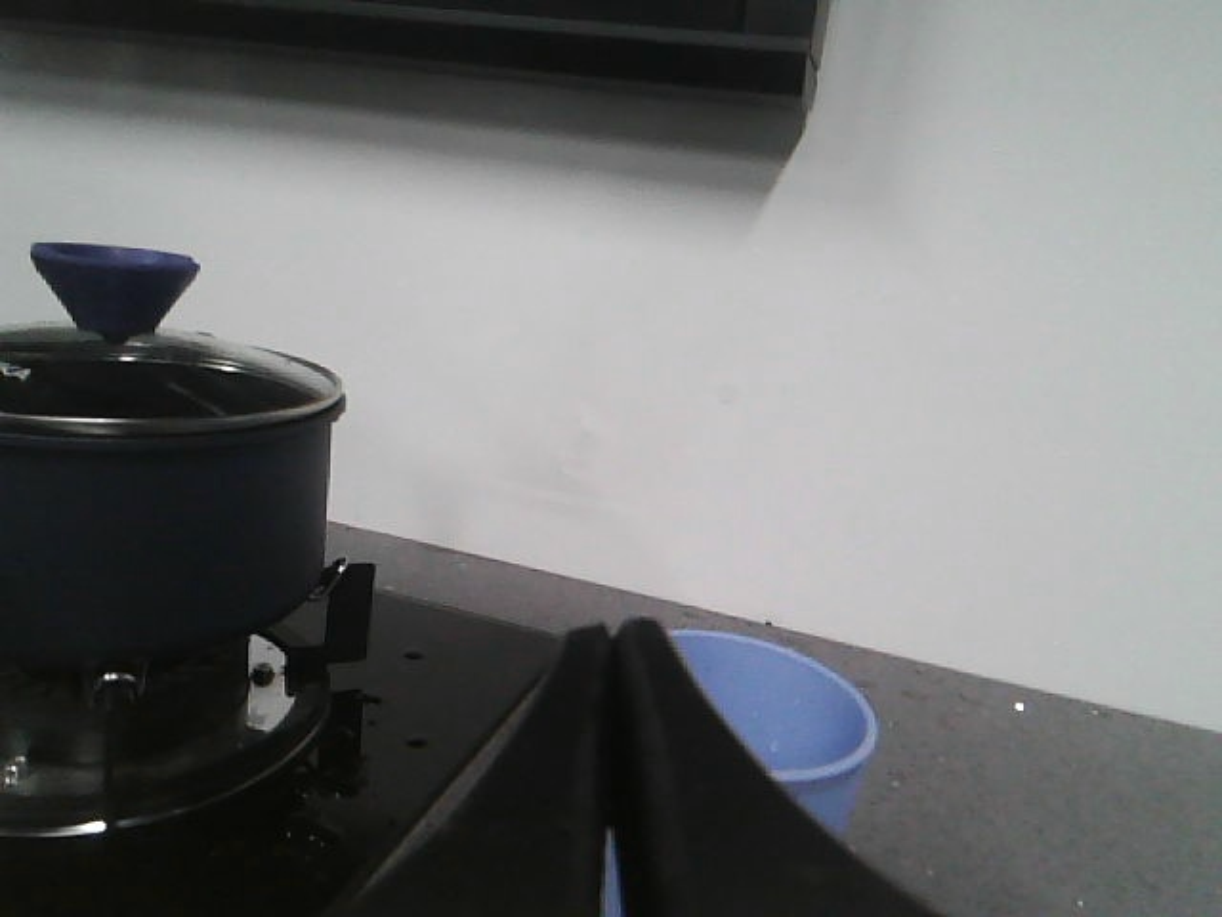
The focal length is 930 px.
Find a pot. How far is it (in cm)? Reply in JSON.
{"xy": [167, 453], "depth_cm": 31.0}
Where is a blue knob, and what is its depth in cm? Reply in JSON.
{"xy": [117, 291], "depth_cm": 35.8}
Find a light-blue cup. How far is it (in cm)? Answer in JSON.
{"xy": [799, 717], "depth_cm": 30.0}
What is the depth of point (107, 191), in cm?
68.1
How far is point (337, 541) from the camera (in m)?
0.643
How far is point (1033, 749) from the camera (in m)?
0.481
